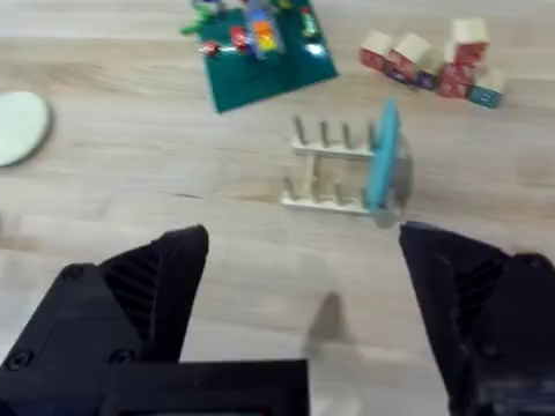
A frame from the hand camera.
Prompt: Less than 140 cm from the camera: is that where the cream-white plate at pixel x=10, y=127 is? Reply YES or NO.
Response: YES

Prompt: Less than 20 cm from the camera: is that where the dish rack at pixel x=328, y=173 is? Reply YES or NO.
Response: NO

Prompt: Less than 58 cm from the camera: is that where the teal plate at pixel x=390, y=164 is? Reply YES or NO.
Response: YES

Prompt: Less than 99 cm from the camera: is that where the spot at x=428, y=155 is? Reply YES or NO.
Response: YES

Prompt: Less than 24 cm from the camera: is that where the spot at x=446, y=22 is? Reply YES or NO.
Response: NO

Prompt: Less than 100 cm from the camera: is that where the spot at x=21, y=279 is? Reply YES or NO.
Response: YES

